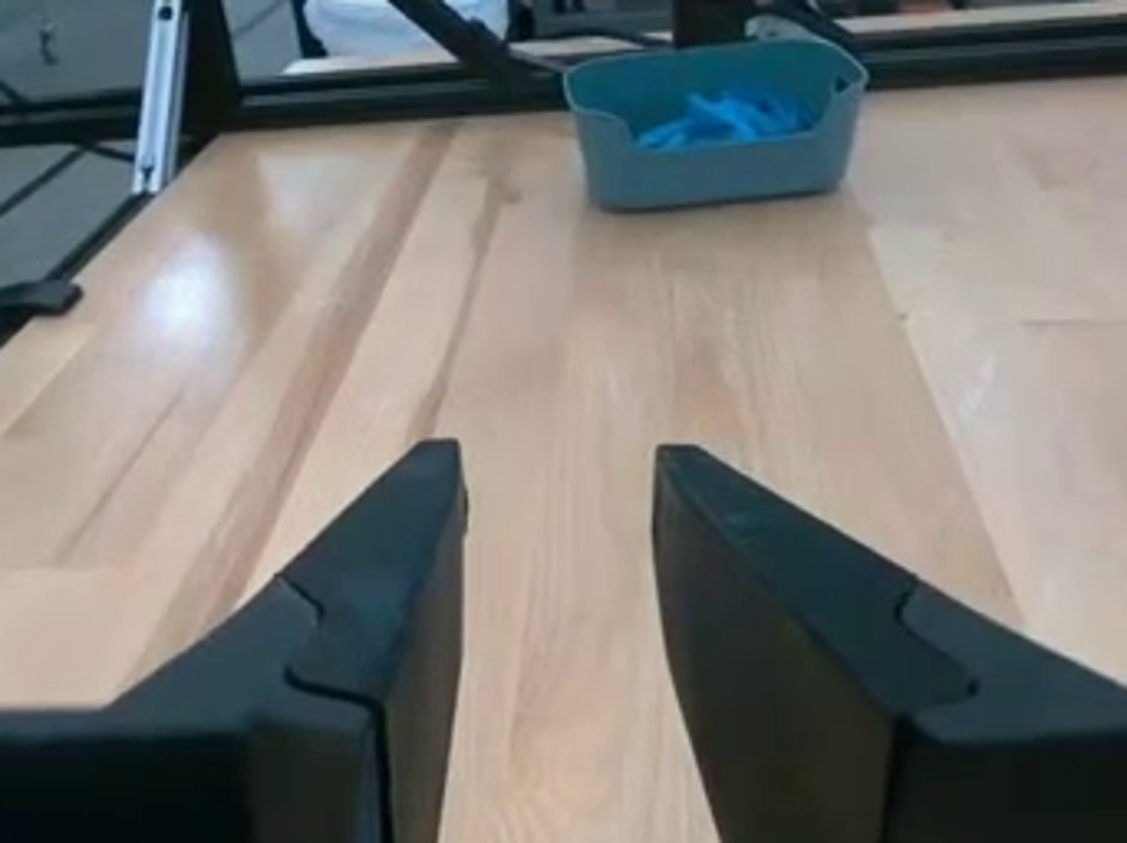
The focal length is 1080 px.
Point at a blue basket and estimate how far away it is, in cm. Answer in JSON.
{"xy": [713, 166], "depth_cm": 55.5}
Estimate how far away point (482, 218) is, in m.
0.59
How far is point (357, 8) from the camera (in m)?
2.57
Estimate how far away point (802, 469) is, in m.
0.37
